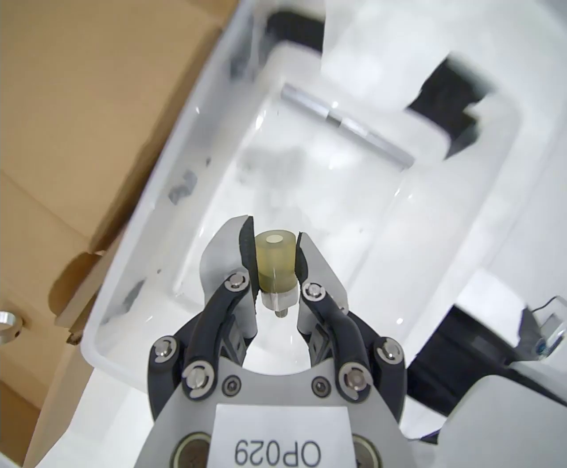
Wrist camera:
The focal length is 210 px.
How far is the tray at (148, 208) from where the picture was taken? About 137 millimetres.
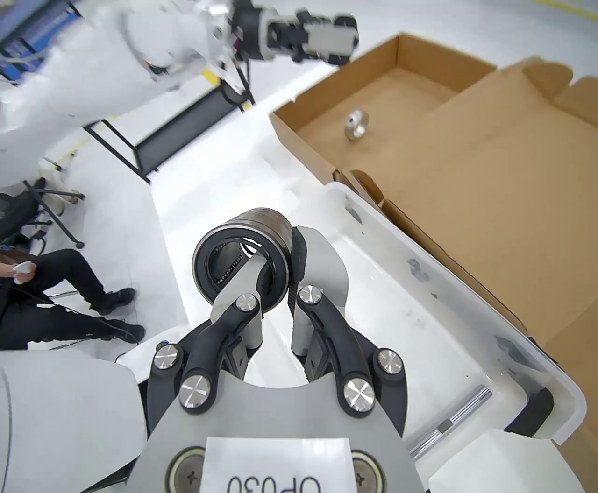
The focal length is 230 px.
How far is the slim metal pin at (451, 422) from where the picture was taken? About 216 millimetres.
